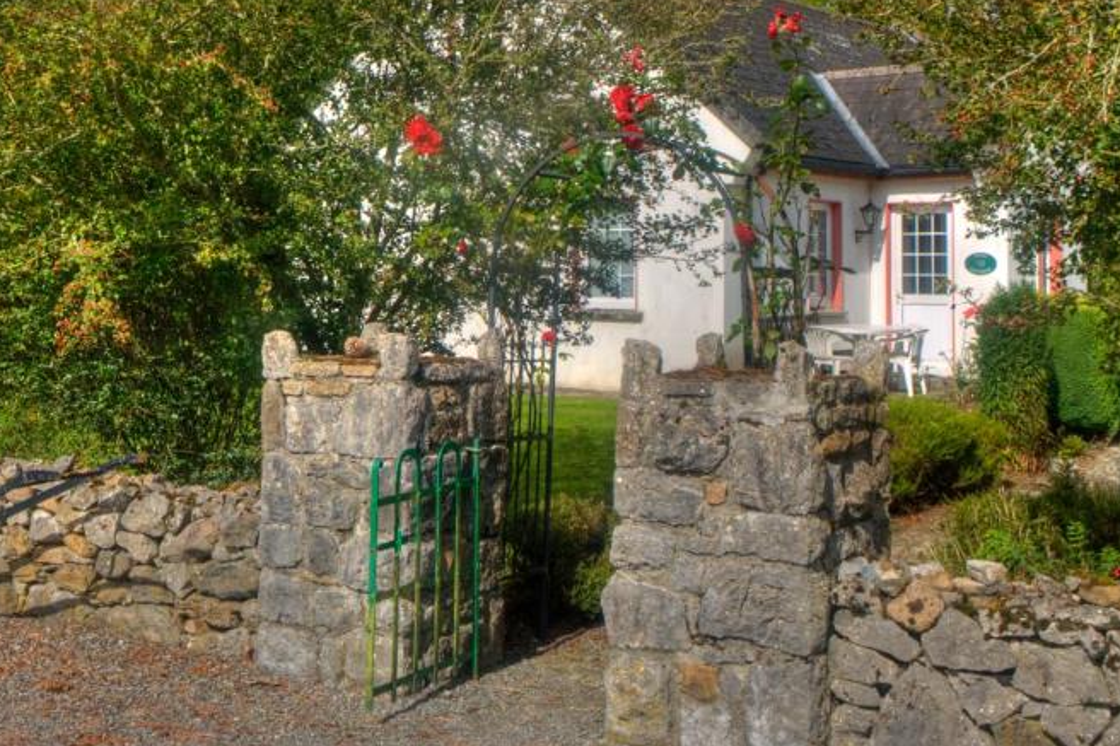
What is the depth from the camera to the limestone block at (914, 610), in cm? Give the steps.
Edge pixels: (933, 584), (902, 626)
True size parallel to the image plane ≈ 18.8 cm
Size in pixels = √((933 - 902)² + (626 - 584)²) = 52 px
Focal length ≈ 1440 px
Depth = focal length × true size / size in pixels = 1440 × 18.8 / 52 = 520.6 cm
